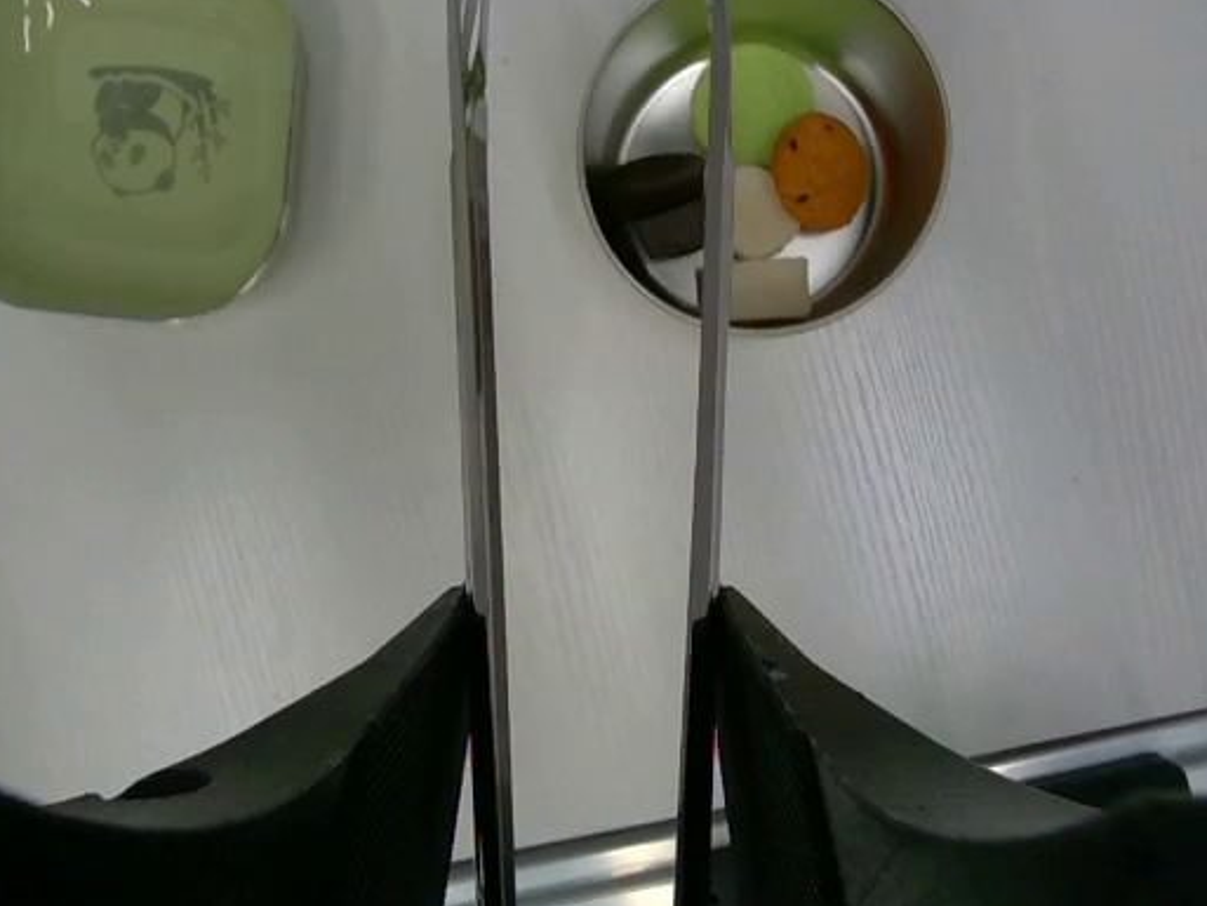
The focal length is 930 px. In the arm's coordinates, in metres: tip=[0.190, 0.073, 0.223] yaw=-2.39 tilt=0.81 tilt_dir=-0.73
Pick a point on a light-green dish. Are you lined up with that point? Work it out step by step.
Light-green dish: at (107, 71)
Where the gripper would land if it went straight down: (644, 486)
Error right in the picture ≈ -0.211 m
Error up in the picture ≈ 0.161 m
Picture right, in the arm's axes = (cos(yaw), sin(yaw)) = (cos(-2.39), sin(-2.39)) = (-0.731, -0.683)
Picture up, in the arm's axes = (-sin(yaw), cos(yaw)) = (0.683, -0.731)
Move = error right · picture right + error up · picture up = -0.211 · (-0.731, -0.683) + 0.161 · (0.683, -0.731) = (0.264, 0.026) m
New position = tip + move = (0.190, 0.073) + (0.264, 0.026) = (0.454, 0.099) m
Length of the move = √(0.264² + 0.026²) = 0.265 m
Lined up (within 0.02 m)? 0.265 ≥ 0.02, so no
